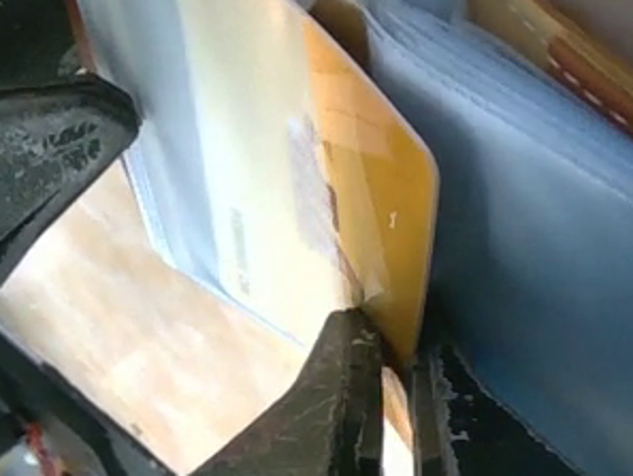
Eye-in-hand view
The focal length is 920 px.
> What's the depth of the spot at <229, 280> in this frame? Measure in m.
0.175
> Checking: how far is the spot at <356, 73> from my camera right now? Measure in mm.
103
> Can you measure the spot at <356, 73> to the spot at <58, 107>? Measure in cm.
6.3
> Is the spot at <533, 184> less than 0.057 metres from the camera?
nope
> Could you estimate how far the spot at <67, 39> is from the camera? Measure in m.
0.173
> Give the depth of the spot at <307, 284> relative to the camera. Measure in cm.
15.1
